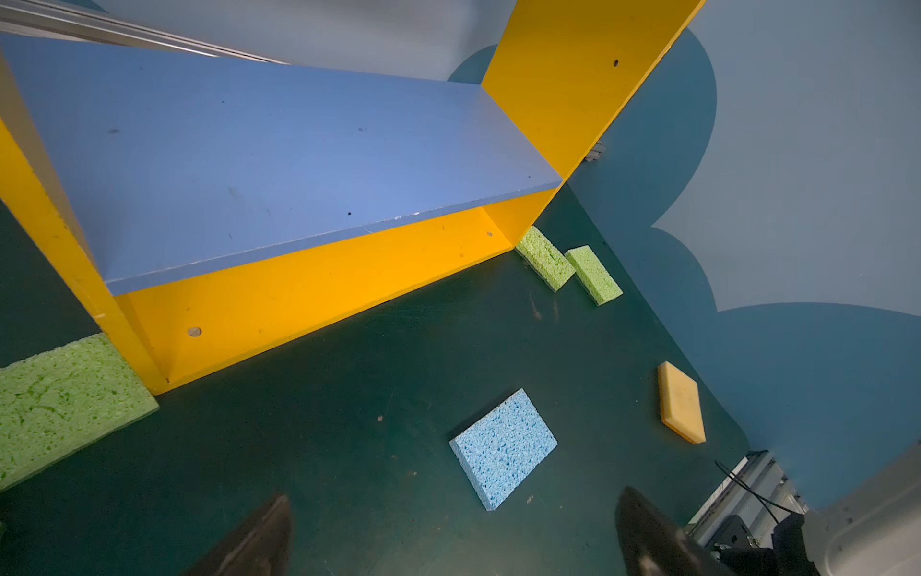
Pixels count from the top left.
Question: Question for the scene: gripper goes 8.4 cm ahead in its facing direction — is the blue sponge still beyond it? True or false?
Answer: true

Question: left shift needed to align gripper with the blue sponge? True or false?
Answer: false

